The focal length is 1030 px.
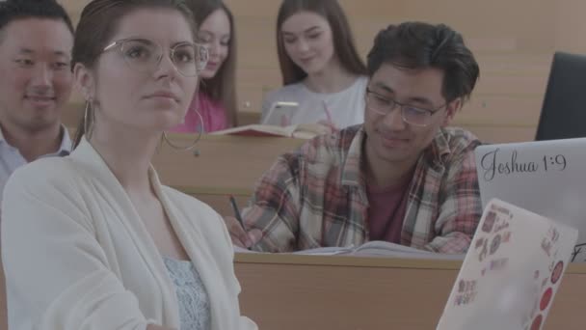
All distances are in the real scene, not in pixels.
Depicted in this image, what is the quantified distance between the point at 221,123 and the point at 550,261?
2472 mm

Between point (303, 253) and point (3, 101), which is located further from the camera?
point (3, 101)

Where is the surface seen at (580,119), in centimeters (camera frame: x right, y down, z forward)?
(67, -11, 238)

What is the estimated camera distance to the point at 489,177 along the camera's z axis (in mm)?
1498

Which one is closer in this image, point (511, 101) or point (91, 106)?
point (91, 106)

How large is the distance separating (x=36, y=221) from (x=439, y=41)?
3.71ft

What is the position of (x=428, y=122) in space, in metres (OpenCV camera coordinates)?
(0.27, -0.09, 2.07)

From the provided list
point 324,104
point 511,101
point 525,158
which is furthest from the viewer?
point 511,101

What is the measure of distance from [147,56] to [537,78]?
3.58m

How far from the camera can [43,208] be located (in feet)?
3.83

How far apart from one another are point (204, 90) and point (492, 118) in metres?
1.41

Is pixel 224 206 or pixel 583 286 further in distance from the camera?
pixel 224 206

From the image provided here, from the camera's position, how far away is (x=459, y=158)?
7.00 ft

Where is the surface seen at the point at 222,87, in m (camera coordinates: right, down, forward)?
(-0.24, -0.26, 3.49)

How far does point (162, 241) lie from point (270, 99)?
2285 mm

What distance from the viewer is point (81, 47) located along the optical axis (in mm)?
1353

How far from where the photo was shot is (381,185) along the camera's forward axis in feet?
7.01

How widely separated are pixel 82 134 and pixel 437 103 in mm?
861

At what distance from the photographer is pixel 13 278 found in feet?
3.84

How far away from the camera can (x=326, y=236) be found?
2094 millimetres

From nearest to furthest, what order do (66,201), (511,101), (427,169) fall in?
(66,201), (427,169), (511,101)

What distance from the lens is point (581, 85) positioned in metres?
2.38

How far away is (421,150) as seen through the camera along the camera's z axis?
2.12 metres
